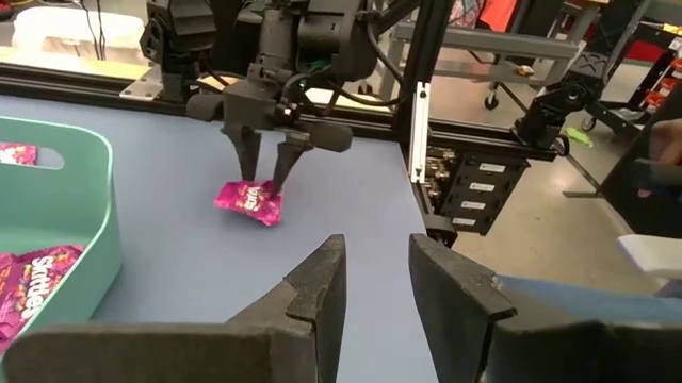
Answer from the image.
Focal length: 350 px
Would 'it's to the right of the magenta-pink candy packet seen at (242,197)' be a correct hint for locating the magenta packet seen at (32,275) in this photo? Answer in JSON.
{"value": "no"}
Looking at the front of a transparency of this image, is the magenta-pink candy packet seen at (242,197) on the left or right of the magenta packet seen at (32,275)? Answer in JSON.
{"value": "right"}
